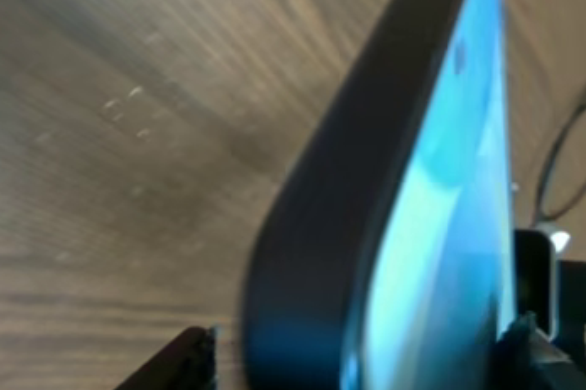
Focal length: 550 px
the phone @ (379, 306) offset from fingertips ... right: 4 millimetres, up: 46 millimetres, back: 40 millimetres
